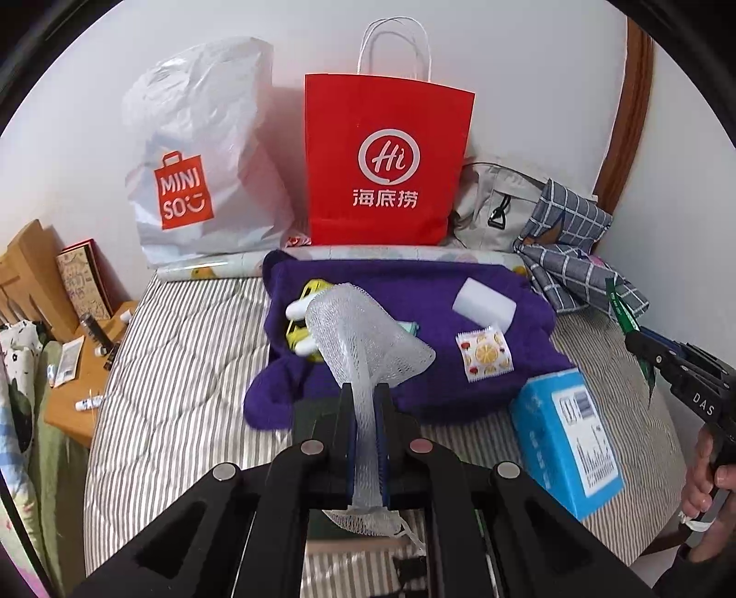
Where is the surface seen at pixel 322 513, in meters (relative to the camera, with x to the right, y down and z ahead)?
(-0.027, 0.128, 0.155)

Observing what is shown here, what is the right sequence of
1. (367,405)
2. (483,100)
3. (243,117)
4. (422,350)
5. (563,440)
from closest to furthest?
(367,405), (422,350), (563,440), (243,117), (483,100)

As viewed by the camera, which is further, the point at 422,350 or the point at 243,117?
the point at 243,117

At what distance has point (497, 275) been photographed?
0.388 metres

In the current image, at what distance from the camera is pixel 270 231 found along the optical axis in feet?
1.252

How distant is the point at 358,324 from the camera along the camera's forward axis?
0.145 m

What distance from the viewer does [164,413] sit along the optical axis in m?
0.242

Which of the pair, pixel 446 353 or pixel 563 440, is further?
pixel 446 353

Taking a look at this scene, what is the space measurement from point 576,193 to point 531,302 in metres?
0.270

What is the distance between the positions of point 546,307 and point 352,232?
0.308 m

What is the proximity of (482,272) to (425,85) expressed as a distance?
0.280 m

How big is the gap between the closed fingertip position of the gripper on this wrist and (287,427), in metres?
0.156

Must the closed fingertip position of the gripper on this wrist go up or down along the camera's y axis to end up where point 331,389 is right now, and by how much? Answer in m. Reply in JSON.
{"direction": "down", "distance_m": 0.036}

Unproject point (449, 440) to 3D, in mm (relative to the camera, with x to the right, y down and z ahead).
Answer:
(86, 121, 258)

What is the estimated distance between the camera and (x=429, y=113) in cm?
29.5

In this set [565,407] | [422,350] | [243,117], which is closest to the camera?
[422,350]

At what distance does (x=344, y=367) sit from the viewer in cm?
13.1

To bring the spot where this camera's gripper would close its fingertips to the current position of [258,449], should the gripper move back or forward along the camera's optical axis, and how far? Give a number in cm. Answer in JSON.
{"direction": "forward", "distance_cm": 10.7}

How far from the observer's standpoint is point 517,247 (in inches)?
16.67

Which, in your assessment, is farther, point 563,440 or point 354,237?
point 354,237

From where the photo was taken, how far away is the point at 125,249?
1.536ft

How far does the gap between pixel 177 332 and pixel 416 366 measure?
322 millimetres

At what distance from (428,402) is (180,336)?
1.010 feet

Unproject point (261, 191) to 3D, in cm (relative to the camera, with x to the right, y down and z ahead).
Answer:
(-13.7, -17.1, 33.3)

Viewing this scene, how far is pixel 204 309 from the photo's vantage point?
0.344 m

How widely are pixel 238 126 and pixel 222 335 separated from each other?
258 mm

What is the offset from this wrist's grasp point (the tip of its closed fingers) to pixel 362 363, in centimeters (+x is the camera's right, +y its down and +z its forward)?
(0.0, -1.4, 0.0)
